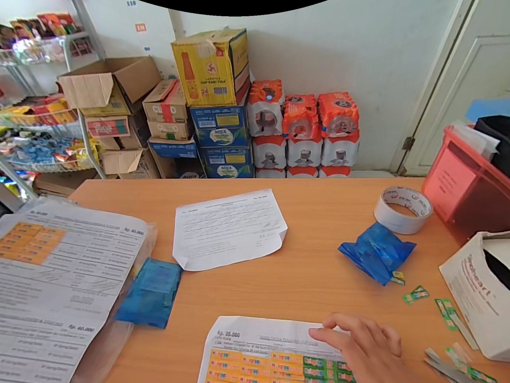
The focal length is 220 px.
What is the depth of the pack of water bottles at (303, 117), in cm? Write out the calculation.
Opposite edges: (300, 94), (300, 139)
Physical span ~ 26.5 cm
Span in pixels = 139 - 94 = 45 px
Depth = focal length * physical span / span in pixels = 220 * 26.5 / 45 = 129.6 cm
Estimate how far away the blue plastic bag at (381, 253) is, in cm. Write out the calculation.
Opposite edges: (341, 243), (390, 280)
Physical span ~ 10.0 cm
Span in pixels = sqrt((390 - 341)**2 + (280 - 243)**2) = 61 px
Depth = focal length * physical span / span in pixels = 220 * 10.0 / 61 = 36.1 cm
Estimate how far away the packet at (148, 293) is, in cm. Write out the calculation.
Opposite edges: (158, 260), (139, 324)
Physical span ~ 10.4 cm
Span in pixels = sqrt((158 - 139)**2 + (324 - 260)**2) = 67 px
Depth = focal length * physical span / span in pixels = 220 * 10.4 / 67 = 34.1 cm
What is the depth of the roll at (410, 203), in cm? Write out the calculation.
Opposite edges: (380, 195), (424, 224)
Physical span ~ 9.7 cm
Span in pixels = sqrt((424 - 380)**2 + (224 - 195)**2) = 53 px
Depth = focal length * physical span / span in pixels = 220 * 9.7 / 53 = 40.3 cm
